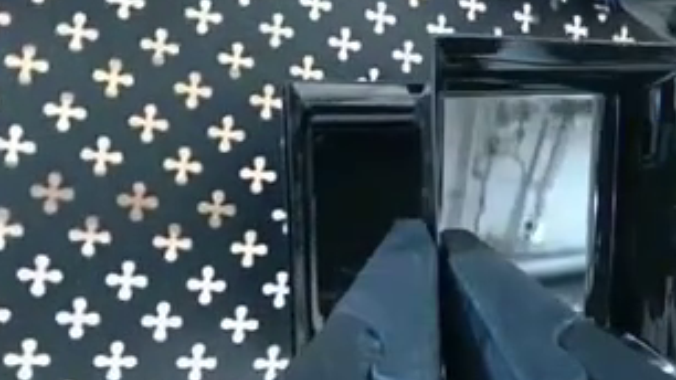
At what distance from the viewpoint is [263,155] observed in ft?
0.513

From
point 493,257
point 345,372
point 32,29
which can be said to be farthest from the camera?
point 32,29

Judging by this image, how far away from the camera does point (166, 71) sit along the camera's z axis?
14.8 cm

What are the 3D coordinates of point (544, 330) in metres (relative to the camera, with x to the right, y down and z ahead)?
(0.021, 0.014, 0.073)

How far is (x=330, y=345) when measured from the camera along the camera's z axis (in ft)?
0.232

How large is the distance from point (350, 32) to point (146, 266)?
0.220 ft

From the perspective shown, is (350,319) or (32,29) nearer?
(350,319)

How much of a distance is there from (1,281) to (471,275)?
0.095 metres

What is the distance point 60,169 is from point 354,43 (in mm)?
68

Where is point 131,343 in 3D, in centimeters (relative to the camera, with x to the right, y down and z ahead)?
(-4.1, 3.0, 14.8)

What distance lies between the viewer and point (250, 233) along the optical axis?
0.156m

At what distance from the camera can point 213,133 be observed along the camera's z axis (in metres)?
0.152

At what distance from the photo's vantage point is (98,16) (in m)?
0.143

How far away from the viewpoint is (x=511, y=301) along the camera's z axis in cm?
8.0

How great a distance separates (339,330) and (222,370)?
8.7 centimetres

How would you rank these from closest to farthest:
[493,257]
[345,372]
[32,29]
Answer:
[345,372] → [493,257] → [32,29]

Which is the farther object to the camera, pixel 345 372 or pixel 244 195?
pixel 244 195

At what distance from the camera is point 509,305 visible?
7.9 cm

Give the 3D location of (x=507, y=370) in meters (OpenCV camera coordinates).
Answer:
(0.017, 0.018, 0.071)

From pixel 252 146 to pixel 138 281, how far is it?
36mm

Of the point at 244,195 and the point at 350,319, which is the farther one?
the point at 244,195

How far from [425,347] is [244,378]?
0.094 meters

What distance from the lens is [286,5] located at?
0.157m
